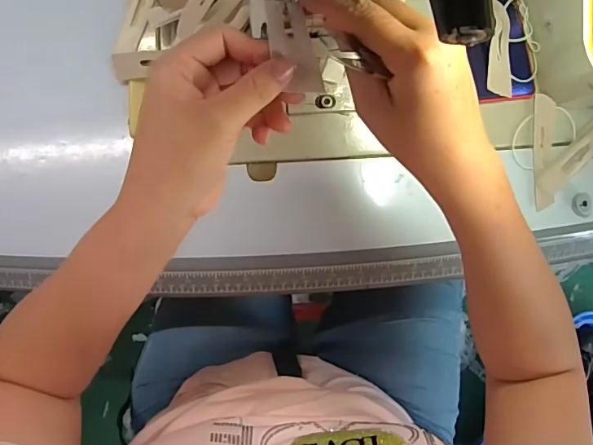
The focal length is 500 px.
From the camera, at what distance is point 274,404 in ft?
1.319

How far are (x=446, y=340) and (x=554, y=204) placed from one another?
0.201 m

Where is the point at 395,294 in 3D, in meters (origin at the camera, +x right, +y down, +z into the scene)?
(0.116, 0.085, 0.574)

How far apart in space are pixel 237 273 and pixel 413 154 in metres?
0.229

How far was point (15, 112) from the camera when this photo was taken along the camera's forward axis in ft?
2.526

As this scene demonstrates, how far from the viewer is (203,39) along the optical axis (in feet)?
0.821

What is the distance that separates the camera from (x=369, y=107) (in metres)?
0.254

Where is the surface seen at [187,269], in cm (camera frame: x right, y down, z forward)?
(-9.4, 4.2, 43.2)

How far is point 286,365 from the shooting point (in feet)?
1.546

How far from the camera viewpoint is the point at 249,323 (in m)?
0.574

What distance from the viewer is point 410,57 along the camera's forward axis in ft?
0.727

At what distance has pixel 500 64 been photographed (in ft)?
1.396

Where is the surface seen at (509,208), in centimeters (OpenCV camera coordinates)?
(13.0, -0.4, 28.4)

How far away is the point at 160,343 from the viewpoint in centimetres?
56.8
